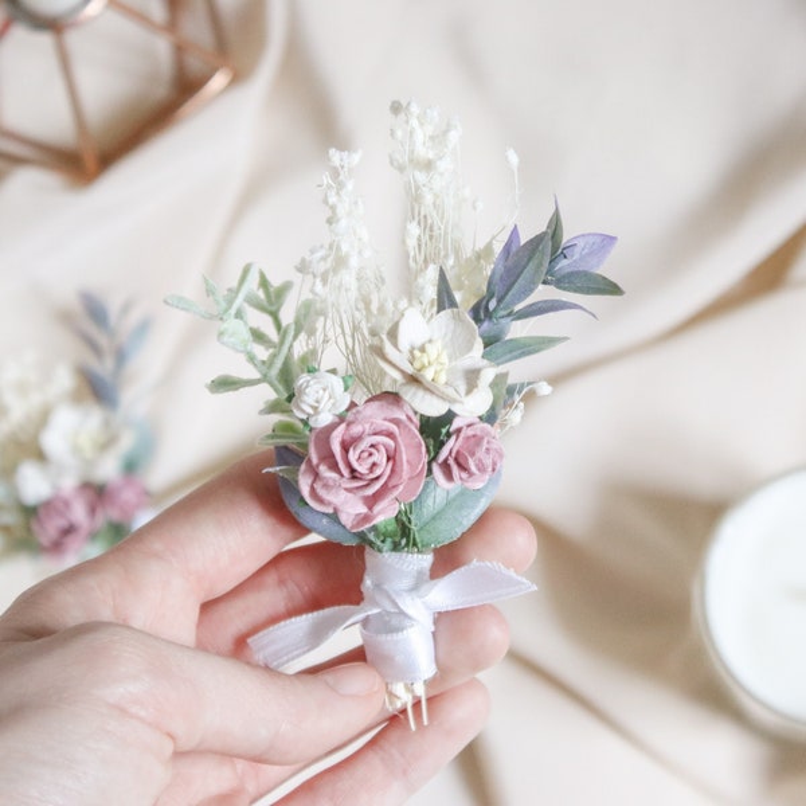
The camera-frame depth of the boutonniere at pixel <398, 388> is 349 mm.
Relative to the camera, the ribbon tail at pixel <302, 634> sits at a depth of 387 mm.
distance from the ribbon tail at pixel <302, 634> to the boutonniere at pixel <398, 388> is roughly 71 mm
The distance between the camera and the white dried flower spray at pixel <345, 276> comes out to 357 mm.
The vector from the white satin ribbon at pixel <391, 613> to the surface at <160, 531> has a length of 57 mm.
